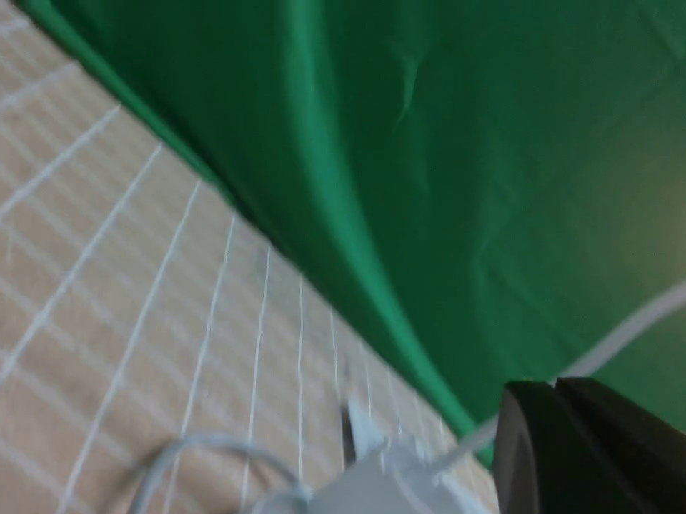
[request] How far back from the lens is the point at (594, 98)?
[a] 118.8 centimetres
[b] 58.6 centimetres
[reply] b
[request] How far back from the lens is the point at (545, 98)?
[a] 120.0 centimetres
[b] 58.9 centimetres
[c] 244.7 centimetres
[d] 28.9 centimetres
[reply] b
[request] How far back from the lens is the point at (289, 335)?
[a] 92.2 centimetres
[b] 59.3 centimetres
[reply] b
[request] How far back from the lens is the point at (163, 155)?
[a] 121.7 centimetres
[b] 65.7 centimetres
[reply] b
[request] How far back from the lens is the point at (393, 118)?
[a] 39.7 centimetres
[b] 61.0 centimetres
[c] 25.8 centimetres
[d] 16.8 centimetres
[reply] b
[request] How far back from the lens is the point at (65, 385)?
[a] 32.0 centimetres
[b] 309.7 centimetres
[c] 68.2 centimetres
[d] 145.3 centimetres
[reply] a
